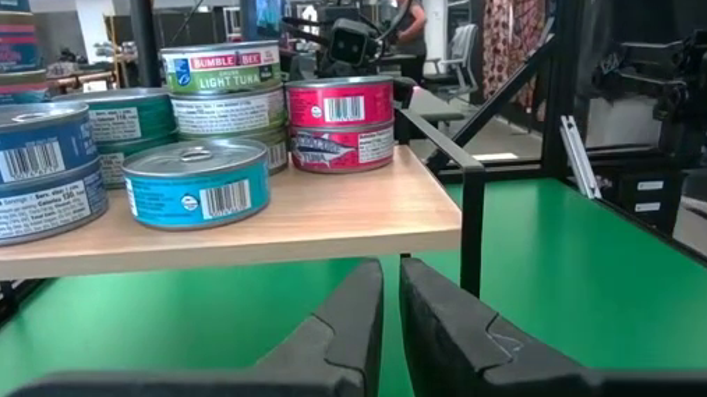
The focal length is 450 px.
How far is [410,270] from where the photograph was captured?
0.317 feet

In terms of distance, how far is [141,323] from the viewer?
405mm

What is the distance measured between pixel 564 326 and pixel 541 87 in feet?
1.762

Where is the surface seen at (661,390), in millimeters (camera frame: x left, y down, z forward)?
(-24, 15, 35)

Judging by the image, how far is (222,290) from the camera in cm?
45.5

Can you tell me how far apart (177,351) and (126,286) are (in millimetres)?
141

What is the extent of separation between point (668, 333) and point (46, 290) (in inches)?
23.24

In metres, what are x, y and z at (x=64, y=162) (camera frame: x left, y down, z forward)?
(0.163, -0.020, 0.251)

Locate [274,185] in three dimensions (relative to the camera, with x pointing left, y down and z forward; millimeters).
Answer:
(57, -9, 322)

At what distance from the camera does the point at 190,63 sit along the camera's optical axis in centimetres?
30.9

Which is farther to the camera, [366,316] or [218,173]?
[218,173]

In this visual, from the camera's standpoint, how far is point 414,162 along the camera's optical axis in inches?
14.33

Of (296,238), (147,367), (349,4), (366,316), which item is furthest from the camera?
(349,4)

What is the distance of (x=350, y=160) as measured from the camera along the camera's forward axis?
343 mm

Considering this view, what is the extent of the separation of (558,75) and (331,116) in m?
0.567

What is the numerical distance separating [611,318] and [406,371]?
0.640ft

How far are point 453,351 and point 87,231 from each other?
10.11 inches

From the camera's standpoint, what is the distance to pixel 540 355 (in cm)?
6.1

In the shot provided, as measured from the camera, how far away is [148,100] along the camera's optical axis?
331 millimetres

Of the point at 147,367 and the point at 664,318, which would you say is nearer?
the point at 147,367

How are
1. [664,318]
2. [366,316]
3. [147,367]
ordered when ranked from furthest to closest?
[664,318] → [147,367] → [366,316]

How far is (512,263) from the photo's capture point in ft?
1.605

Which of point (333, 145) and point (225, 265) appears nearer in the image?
point (225, 265)
